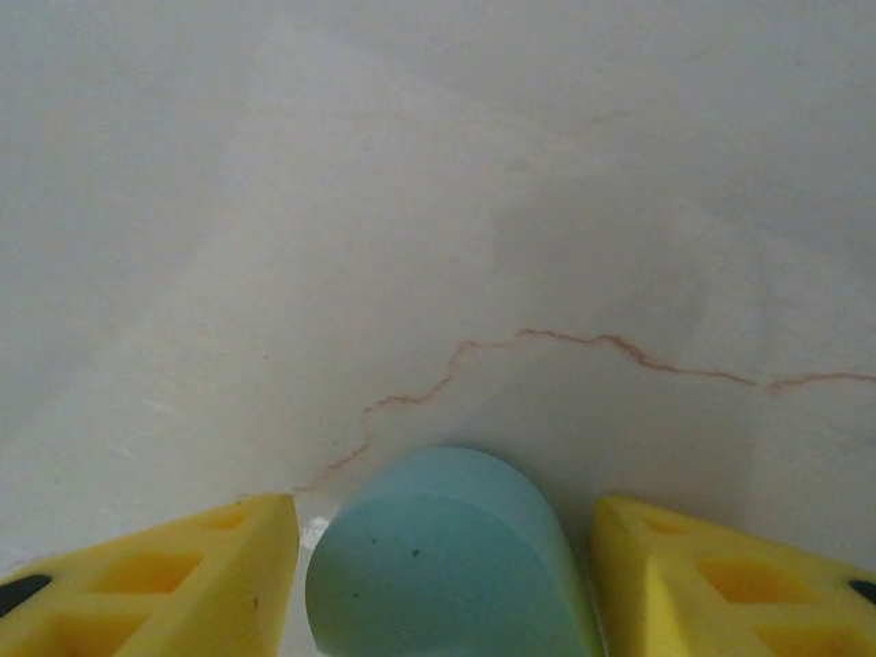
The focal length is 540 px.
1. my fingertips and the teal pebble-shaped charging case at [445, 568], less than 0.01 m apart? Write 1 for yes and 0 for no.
0
